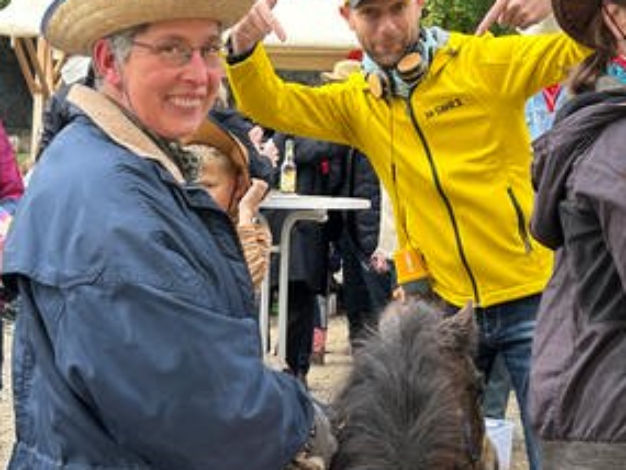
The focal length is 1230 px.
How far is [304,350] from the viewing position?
8.57m

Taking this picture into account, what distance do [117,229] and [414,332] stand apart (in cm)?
95

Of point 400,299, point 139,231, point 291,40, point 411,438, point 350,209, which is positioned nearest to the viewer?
point 139,231

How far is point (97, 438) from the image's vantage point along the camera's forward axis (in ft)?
7.12

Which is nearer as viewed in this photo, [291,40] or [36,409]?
[36,409]

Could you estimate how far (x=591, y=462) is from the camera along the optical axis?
2.33 m

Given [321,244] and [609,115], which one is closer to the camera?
[609,115]

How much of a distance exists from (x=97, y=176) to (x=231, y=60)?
75.7 inches

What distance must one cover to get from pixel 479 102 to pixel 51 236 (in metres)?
2.51

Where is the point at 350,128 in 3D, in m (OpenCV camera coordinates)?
(0.14, -0.40, 4.67)

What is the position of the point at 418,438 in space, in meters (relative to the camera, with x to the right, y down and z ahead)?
(0.23, 0.43, 2.62)

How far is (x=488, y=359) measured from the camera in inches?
177

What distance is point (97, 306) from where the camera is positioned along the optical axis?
206 cm

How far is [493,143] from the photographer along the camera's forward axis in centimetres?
442

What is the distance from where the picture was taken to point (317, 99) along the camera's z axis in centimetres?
450

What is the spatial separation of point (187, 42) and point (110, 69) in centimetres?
16

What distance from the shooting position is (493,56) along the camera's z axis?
4.37 metres

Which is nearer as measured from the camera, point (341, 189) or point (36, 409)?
point (36, 409)

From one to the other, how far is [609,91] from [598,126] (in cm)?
7

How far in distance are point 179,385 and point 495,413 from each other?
11.3ft

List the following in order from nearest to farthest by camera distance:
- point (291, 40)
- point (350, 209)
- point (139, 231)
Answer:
point (139, 231), point (350, 209), point (291, 40)

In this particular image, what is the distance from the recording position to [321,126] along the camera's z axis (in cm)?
457

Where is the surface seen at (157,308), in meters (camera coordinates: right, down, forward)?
(-0.26, 0.12, 2.05)
